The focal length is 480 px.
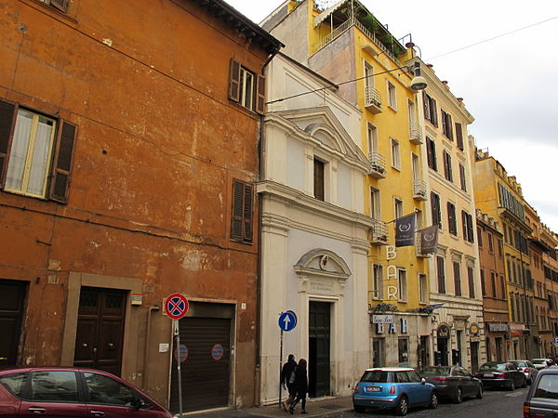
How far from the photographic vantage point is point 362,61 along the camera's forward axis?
2430cm

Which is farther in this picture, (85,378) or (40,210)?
(40,210)

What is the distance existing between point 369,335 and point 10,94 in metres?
16.3

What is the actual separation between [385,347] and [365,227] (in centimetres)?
559

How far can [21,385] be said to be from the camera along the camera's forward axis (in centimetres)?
642

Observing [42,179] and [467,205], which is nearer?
[42,179]

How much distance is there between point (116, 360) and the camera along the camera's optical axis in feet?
37.0

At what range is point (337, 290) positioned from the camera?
18.9m

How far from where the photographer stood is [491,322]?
33969mm

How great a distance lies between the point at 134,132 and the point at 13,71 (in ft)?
10.3

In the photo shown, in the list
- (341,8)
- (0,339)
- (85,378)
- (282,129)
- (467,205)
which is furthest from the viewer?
(467,205)

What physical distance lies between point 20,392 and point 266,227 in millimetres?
10333

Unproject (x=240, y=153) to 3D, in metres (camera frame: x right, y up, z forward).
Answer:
(-1.28, 1.83, 15.74)

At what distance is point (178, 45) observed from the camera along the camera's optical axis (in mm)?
14156

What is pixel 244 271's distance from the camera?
15.0 metres

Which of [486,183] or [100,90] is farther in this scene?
[486,183]

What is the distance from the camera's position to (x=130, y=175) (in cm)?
1223

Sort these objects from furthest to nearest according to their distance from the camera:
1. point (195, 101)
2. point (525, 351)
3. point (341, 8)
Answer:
1. point (525, 351)
2. point (341, 8)
3. point (195, 101)

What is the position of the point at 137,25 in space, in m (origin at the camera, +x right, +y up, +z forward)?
(-3.90, 5.05, 13.07)

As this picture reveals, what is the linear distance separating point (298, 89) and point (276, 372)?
10752 millimetres

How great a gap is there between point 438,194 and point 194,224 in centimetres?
2021

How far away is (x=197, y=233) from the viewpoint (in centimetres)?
1373

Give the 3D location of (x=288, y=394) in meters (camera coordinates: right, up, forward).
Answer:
(0.31, -5.96, 15.28)
